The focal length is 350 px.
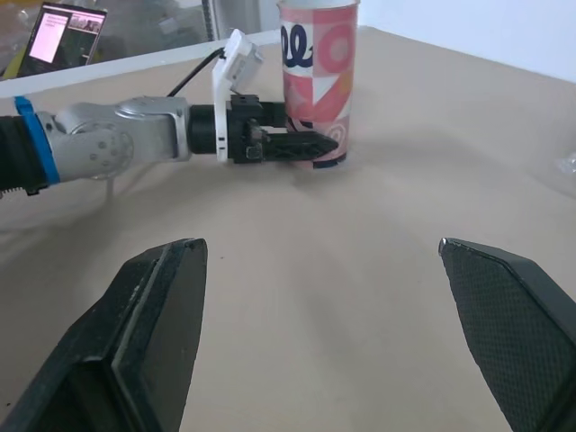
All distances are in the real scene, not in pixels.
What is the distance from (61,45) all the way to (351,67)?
2.878 feet

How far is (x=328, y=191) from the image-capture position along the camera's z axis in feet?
1.057

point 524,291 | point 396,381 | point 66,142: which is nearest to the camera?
point 524,291

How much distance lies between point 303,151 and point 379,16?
57.8 centimetres

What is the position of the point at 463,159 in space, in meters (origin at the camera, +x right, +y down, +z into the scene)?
(0.174, -0.060, 0.351)

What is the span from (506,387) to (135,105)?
327mm

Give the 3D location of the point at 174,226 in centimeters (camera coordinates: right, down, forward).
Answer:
(-9.8, 0.6, 29.7)

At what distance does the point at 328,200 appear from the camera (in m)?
0.311

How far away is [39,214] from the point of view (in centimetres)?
32.0

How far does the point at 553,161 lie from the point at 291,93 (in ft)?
0.872

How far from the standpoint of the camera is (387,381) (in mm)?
183

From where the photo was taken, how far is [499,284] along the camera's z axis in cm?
7.5

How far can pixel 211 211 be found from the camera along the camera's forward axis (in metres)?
0.311

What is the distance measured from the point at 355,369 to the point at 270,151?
203 mm

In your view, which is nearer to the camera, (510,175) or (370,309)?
(370,309)

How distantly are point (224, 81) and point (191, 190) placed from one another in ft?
0.347

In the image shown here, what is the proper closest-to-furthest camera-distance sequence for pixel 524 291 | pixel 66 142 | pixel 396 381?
pixel 524 291 < pixel 396 381 < pixel 66 142

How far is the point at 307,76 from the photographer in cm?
29.7

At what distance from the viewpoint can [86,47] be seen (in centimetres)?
82.8

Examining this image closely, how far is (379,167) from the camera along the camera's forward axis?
34.8 centimetres

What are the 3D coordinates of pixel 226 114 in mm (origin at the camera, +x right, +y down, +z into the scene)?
(-58, -94, 315)

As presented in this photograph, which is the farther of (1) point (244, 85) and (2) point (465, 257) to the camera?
(1) point (244, 85)
